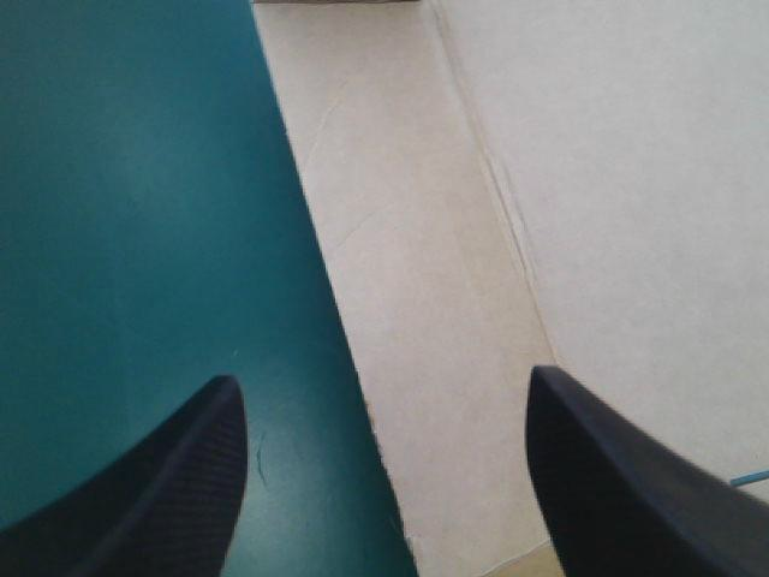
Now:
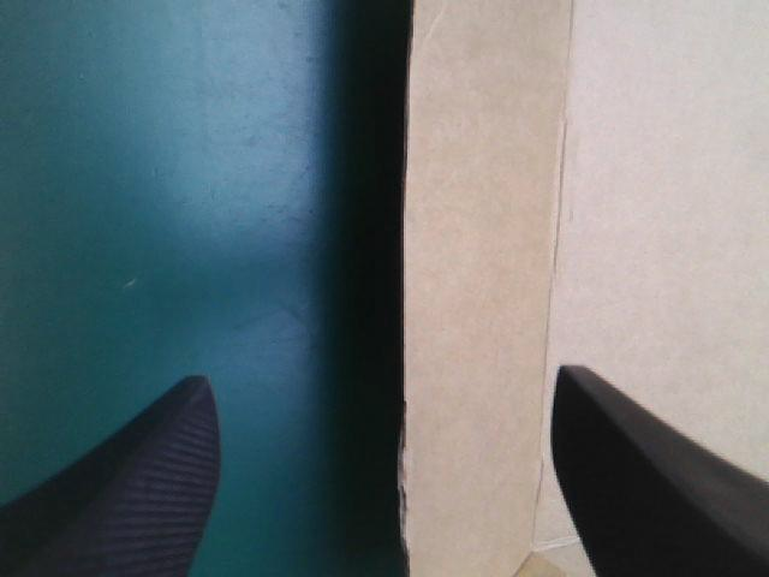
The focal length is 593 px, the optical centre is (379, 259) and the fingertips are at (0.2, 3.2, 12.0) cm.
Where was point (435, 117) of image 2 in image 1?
[332, 197]
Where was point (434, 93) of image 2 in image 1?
[326, 185]
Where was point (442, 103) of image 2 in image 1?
[336, 189]
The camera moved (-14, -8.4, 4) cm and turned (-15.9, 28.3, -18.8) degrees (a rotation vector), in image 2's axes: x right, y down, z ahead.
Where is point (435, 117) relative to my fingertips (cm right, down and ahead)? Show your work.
Match in image 1: (332, 197)
Lens distortion: small
Corrected for the turn = (332, 197) rotated by (15.9, -28.3, 18.8) degrees = (45, -81)
Shift in x = 45 - 435 = -390 px
Pixels from centre = 45 - 379 = -334 px
Depth = (focal length * move right - pixels from centre * move ahead) / shift = (593 * (-14) - (-334) * 4) / (-390) = (-8302 - (-1336)) / (-390) = -6966 / (-390) = 17.9 cm
Right of the camera = (x - centre x) * depth / focal length = (435 - 379) * 17.9 / 593 = 1.7 cm
Down from the camera = (y - centre y) * depth / focal length = (117 - 259) * 17.9 / 593 = -4.3 cm
From the fingertips = (right, down, depth) - fingertips = (1.7, -4.3, 17.9) - (0.2, 3.2, 12.0) = (1.5, -7.5, 5.9) cm
Would closing now pinch that exact spot? no
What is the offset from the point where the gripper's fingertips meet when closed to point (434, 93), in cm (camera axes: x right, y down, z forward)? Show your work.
Match in image 1: (326, 185)
Lens distortion: small
Corrected for the turn = (326, 185) rotated by (15.9, -28.3, 18.8) degrees = (41, -100)
Shift in x = 41 - 434 = -393 px
Pixels from centre = 41 - 379 = -338 px
Depth = (focal length * move right - pixels from centre * move ahead) / shift = (593 * (-14) - (-338) * 4) / (-393) = (-8302 - (-1352)) / (-393) = -6950 / (-393) = 17.7 cm
Right of the camera = (x - centre x) * depth / focal length = (434 - 379) * 17.7 / 593 = 1.6 cm
Down from the camera = (y - centre y) * depth / focal length = (93 - 259) * 17.7 / 593 = -5.0 cm
From the fingertips = (right, down, depth) - fingertips = (1.6, -5.0, 17.7) - (0.2, 3.2, 12.0) = (1.4, -8.2, 5.7) cm
Would closing now pinch that exact spot? no
